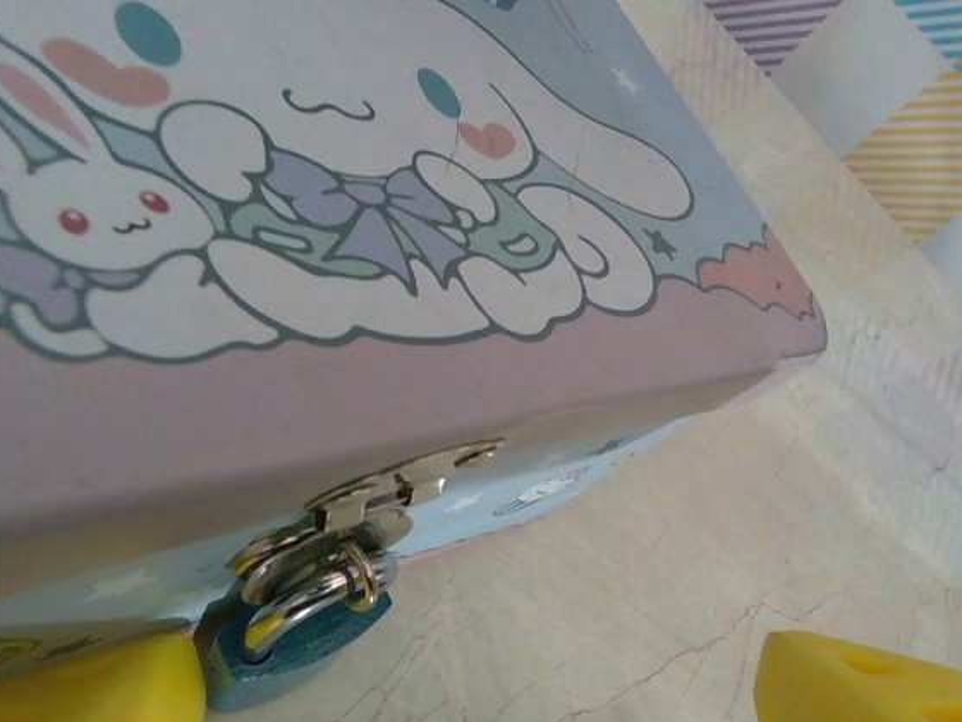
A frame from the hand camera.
Query: Viewing this photo on a small screen that starts at the top and scrolls down, which of the padlock at (303, 617) or the shiny silver clasp at (397, 490) comes into view last?
(A) the padlock
(B) the shiny silver clasp
Result: A
Query: Measuring distance in pixels from the image's bottom edge, which of the shiny silver clasp at (397, 490) or the padlock at (303, 617) is closer?
(A) the padlock
(B) the shiny silver clasp
Result: A
